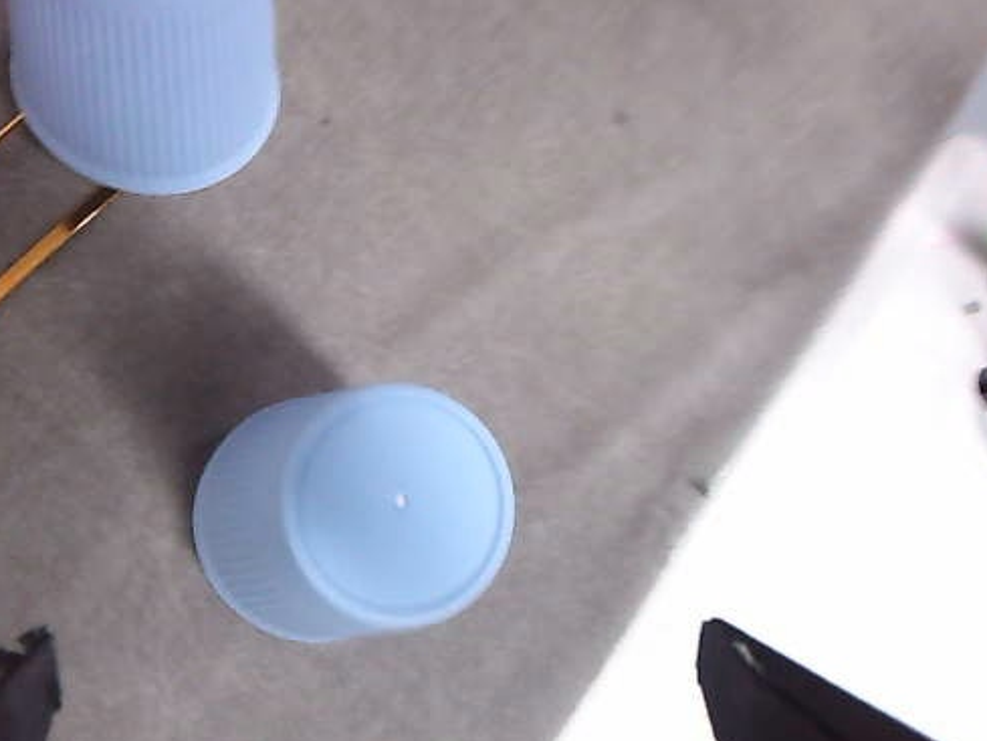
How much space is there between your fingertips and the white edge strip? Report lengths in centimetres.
about 33.9 centimeters

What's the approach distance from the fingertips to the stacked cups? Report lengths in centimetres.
about 8.5 centimeters

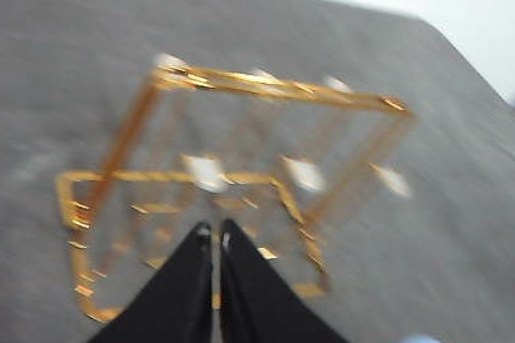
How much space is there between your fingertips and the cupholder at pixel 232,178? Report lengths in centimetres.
about 44.9 centimeters

